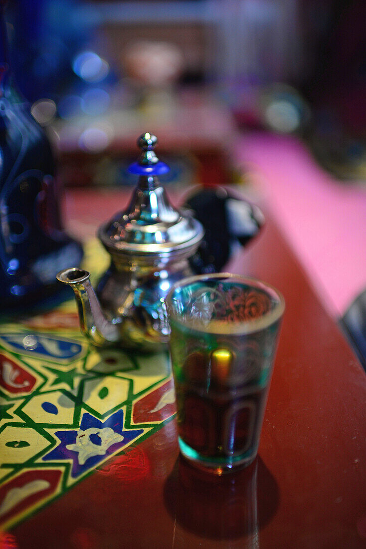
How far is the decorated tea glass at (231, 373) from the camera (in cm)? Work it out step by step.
Opposite edges: (230, 274), (195, 465)
Actual span ≈ 13.2 cm
Span in pixels = sqrt((230 - 195)^2 + (465 - 274)^2) = 194 px
Focal length ≈ 470 px
Depth = focal length * actual span / span in pixels = 470 * 13.2 / 194 = 32.0 cm
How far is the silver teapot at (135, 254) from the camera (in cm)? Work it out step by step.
Opposite edges: (148, 133), (99, 346)
Actual span ≈ 20.5 cm
Span in pixels = sqrt((148 - 99)^2 + (346 - 133)^2) = 219 px
Depth = focal length * actual span / span in pixels = 470 * 20.5 / 219 = 44.0 cm
